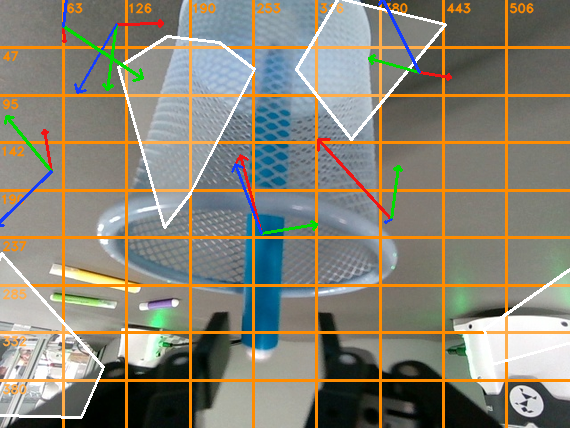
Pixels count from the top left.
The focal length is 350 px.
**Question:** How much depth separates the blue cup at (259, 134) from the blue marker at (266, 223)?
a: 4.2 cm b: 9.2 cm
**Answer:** a: 4.2 cm

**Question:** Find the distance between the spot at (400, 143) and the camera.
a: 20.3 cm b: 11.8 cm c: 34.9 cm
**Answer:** a: 20.3 cm

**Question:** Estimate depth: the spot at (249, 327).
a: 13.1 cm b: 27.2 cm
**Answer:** a: 13.1 cm

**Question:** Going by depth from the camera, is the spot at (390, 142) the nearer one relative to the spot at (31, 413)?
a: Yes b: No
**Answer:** b: No

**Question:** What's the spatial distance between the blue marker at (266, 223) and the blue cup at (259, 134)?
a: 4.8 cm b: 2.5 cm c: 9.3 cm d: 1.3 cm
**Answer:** a: 4.8 cm

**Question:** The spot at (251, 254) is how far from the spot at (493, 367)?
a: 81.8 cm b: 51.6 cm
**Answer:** b: 51.6 cm

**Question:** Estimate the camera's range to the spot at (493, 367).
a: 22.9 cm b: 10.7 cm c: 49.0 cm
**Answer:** c: 49.0 cm

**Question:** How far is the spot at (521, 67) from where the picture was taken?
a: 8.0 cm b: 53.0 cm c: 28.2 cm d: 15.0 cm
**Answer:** d: 15.0 cm

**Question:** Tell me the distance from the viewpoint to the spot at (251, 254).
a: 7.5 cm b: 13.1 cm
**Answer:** b: 13.1 cm

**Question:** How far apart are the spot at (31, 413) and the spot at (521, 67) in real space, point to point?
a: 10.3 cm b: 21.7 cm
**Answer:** b: 21.7 cm

